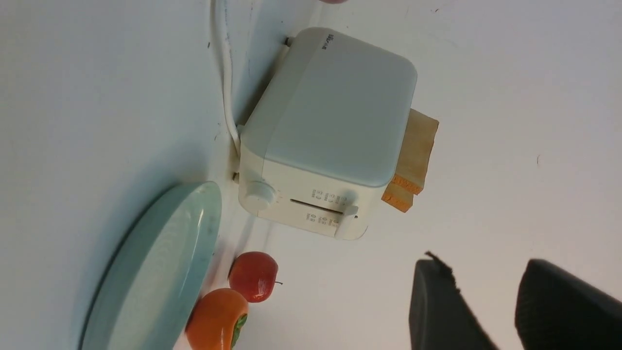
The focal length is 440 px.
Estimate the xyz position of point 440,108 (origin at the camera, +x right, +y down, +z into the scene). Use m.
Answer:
(0.218, -0.124, 0.757)

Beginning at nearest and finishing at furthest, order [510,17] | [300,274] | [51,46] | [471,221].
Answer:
1. [51,46]
2. [510,17]
3. [471,221]
4. [300,274]

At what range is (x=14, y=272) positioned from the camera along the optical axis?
17.7cm

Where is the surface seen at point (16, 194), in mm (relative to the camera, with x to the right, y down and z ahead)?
(-108, 5, 160)

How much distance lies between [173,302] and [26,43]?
301mm

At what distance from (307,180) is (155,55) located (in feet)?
0.722

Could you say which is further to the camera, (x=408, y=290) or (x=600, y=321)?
(x=408, y=290)

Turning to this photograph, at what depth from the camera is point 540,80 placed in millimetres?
699

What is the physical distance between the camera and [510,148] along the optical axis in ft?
2.452

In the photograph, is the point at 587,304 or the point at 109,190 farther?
the point at 109,190

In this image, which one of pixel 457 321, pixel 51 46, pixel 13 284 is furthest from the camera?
pixel 13 284

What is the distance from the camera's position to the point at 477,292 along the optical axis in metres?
0.845

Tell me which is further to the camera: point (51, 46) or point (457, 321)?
point (51, 46)

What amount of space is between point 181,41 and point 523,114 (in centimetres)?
63.4

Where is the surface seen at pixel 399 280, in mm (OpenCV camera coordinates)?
(175, 206, 901)

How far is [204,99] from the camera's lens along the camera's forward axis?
1.064ft

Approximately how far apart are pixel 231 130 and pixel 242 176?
0.064 metres

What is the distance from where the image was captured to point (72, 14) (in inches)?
6.09

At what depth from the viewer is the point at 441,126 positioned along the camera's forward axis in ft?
2.510

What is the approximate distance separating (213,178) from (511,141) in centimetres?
54.3

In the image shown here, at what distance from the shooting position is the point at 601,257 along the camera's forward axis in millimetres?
771

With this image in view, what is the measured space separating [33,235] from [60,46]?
3.09 inches

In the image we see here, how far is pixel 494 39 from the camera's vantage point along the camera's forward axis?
2.277 feet
